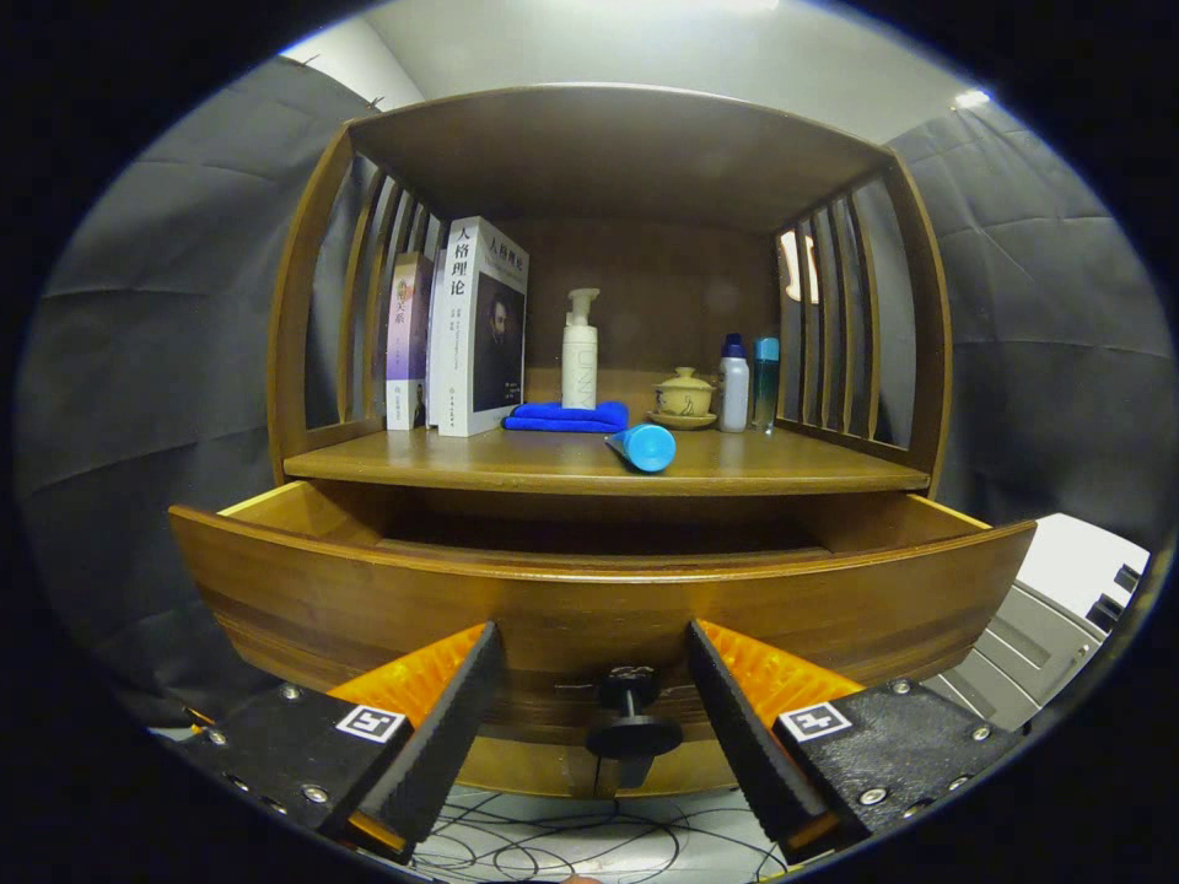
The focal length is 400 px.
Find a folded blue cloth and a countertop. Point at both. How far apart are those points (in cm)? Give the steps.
Folded blue cloth: at (563, 418), depth: about 44.5 cm
Countertop: at (534, 465), depth: about 27.5 cm
Offset across the image: about 5.8 cm
Depth offset = 44.5 - 27.5 = 17.0 cm
Total distance = sqrt(offset across the image^2 + depth offset^2) = sqrt(5.8^2 + 17.0^2) = 18.0 cm
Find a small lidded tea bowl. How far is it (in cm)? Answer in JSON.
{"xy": [684, 397], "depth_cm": 46.9}
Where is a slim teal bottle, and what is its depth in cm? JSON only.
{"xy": [768, 379], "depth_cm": 48.9}
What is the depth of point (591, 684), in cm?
14.5
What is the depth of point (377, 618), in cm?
14.1
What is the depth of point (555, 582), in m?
0.14
